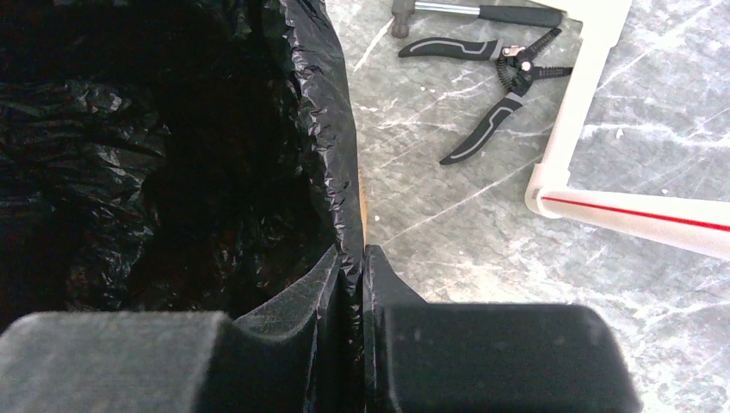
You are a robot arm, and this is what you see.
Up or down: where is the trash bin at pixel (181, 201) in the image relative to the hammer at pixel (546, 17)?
Down
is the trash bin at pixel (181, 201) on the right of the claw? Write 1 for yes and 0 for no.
0
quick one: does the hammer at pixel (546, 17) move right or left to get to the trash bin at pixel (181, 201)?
Left
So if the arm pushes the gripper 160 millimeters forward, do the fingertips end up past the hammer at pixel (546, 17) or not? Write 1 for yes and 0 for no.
0
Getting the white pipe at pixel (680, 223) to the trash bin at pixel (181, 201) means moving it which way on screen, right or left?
Left
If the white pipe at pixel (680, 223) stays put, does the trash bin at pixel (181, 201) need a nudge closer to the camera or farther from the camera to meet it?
Closer
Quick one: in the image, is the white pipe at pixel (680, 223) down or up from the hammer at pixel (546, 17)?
Down
